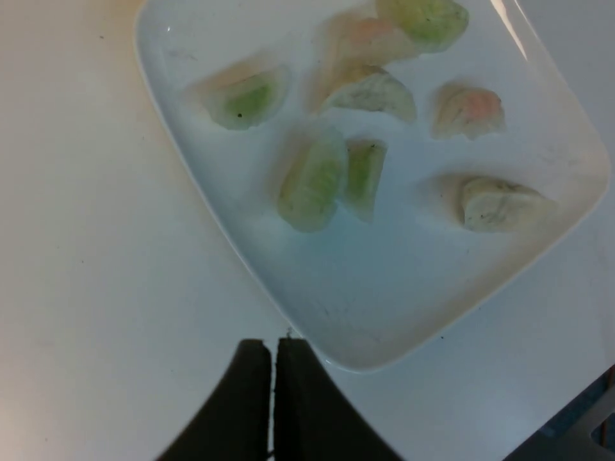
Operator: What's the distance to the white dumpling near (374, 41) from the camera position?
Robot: 32.1 cm
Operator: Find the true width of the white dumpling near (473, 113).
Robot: 4.0 cm
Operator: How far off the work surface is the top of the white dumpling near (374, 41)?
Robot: 2.1 cm
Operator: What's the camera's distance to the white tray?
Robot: 32.1 cm
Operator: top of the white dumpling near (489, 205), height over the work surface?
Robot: 2.6 cm
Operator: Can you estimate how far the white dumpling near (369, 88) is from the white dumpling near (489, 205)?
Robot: 9.5 cm
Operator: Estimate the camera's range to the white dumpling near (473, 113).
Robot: 33.6 cm
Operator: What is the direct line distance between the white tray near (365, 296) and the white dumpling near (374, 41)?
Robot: 14.1 cm
